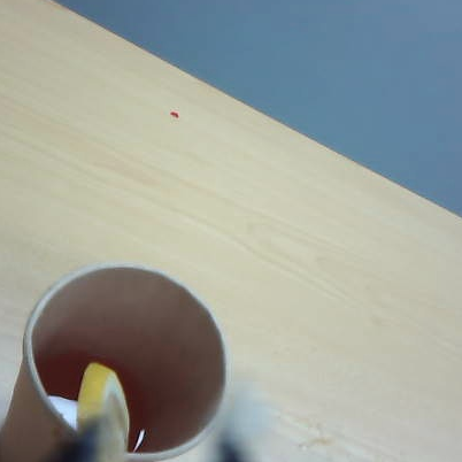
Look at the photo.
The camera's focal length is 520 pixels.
To find the beige paper cup at column 126, row 317 in a copy of this photo flipped top-to-bottom, should you look on the right or left?
Answer: left
Suppose a toy car drives from the lemon slice at column 101, row 400 straight to the photo's left side. Does it have to cross the middle of the photo?
Answer: no
If the lemon slice at column 101, row 400 gets towed away from the middle of the image, which side goes first, left or right?
Answer: left
